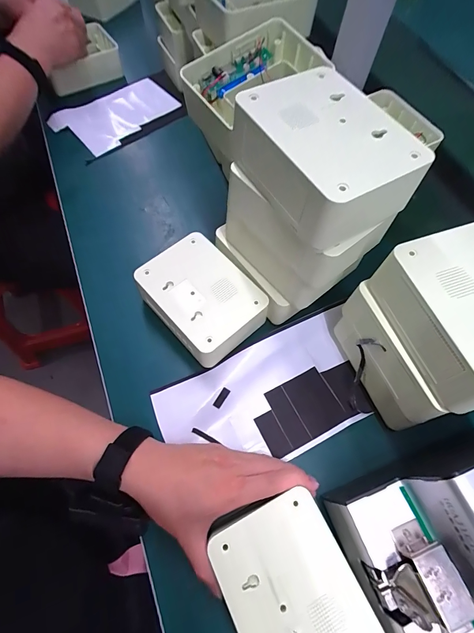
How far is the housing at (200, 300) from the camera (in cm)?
40.5
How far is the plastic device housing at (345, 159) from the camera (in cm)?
27.3
